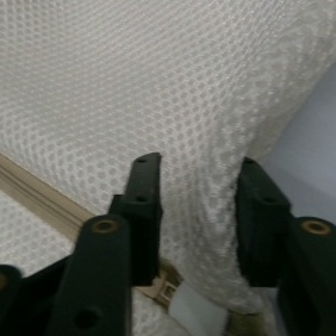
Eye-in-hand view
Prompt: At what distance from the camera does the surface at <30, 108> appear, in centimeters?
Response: 16.9

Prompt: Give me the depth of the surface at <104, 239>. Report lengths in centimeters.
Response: 6.5

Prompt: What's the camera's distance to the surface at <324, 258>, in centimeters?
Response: 6.0

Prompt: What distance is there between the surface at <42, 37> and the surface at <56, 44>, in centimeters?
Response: 1.1

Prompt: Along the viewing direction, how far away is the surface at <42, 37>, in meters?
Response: 0.187

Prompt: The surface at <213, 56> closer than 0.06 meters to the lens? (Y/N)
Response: N.

